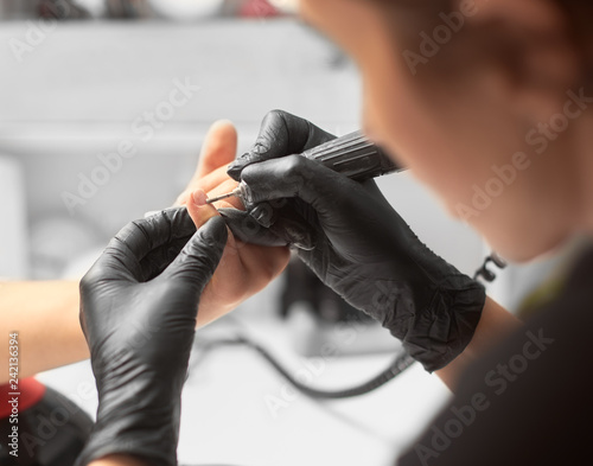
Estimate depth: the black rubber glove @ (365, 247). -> Roughly 44 centimeters.
